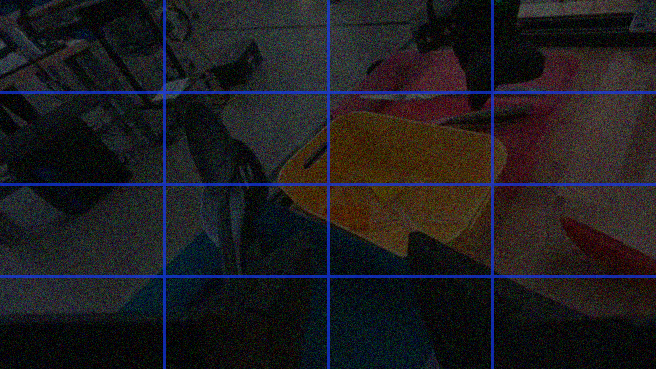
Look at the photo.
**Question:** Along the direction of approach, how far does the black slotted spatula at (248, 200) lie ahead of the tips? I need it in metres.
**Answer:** 0.219

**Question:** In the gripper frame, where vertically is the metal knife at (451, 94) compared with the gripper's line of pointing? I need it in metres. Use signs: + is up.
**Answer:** +0.019

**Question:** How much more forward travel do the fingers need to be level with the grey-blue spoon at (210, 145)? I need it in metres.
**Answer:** 0.236

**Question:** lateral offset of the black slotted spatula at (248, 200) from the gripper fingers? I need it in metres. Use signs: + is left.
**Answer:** +0.095

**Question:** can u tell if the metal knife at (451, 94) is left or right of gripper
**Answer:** right

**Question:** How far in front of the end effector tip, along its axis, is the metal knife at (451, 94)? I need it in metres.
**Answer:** 0.385

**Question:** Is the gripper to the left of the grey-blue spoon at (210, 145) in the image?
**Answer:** No.

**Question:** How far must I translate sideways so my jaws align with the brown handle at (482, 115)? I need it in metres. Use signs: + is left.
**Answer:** -0.189

